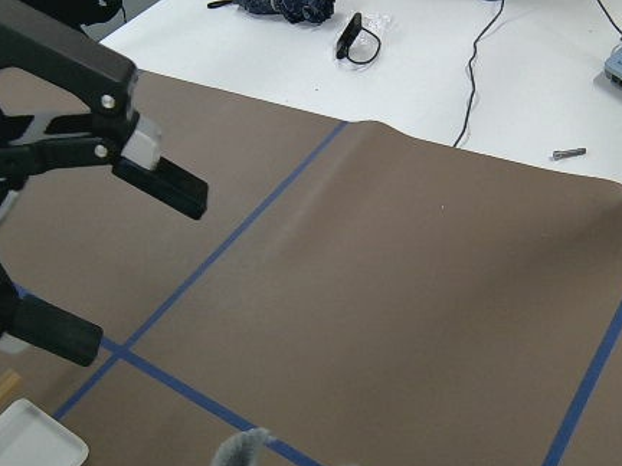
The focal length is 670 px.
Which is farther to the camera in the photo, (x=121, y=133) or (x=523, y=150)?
(x=523, y=150)

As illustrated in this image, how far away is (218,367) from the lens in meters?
0.621

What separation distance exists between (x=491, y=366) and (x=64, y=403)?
1.297ft

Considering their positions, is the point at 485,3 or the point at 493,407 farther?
the point at 485,3

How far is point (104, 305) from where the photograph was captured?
0.715 m

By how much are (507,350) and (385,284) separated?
138 millimetres

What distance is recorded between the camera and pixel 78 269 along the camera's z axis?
766 mm

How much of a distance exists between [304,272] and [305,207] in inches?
3.92

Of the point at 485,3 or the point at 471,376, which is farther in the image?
the point at 485,3

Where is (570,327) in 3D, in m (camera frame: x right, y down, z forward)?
(0.223, 0.081, 0.563)

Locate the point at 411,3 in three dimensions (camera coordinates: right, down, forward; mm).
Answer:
(189, -432, 1258)

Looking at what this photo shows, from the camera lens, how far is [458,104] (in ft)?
3.288

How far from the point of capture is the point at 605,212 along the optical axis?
2.115 ft

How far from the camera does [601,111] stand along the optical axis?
91.9cm

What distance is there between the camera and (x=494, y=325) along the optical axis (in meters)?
0.581

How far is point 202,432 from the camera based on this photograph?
22.61 inches

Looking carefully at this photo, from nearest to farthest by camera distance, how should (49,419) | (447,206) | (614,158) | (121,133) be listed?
(121,133) → (49,419) → (447,206) → (614,158)

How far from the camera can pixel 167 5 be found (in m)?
1.493

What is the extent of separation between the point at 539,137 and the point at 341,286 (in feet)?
1.382

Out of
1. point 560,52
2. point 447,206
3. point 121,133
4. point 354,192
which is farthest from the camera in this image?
point 560,52

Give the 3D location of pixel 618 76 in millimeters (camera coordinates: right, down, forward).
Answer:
(440, -224, 943)

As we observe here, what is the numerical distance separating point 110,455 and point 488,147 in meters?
0.622

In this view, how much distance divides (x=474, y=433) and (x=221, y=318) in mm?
274
